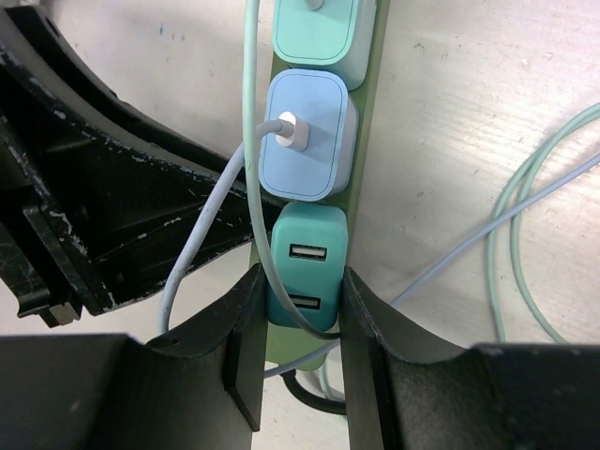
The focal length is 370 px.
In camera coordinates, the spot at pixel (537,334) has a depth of 17 centimeters.
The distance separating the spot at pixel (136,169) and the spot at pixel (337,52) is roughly 8 centimeters.
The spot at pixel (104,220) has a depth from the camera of 13 centimeters.
